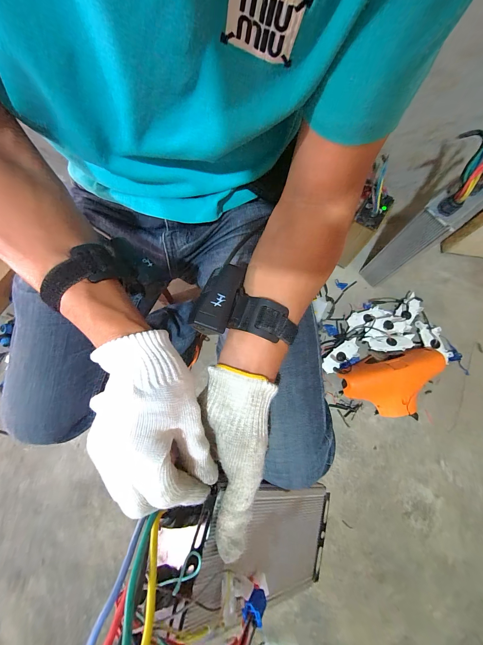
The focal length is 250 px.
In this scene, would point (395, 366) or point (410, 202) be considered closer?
point (395, 366)

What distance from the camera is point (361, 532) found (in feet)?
2.096

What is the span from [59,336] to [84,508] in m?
0.601

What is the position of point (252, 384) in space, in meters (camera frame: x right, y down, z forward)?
(0.010, 0.057, 0.228)

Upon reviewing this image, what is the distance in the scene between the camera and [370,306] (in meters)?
0.804

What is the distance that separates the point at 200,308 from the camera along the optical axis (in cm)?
23.0

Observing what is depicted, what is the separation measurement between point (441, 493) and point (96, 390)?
34.51 inches

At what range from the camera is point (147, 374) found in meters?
0.193

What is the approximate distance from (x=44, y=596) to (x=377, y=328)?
1111 mm

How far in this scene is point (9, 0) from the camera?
5.16 inches

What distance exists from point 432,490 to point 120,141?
976 millimetres

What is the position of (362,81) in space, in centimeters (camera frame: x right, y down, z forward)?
(8.0, -16.0, 16.3)

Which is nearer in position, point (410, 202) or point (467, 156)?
point (467, 156)

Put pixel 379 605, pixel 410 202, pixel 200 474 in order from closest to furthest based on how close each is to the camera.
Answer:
pixel 200 474 → pixel 379 605 → pixel 410 202

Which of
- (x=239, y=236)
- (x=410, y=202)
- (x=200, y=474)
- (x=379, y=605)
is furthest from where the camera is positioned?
(x=410, y=202)

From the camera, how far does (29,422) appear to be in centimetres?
32.1

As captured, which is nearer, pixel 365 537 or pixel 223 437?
pixel 223 437

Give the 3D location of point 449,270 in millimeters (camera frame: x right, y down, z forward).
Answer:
(714, -177, 844)

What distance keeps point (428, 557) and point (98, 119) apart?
1011mm

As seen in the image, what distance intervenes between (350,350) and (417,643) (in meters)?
0.641

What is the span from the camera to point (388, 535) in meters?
0.612

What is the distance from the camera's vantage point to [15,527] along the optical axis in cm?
63.8

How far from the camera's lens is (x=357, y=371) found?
0.746 metres
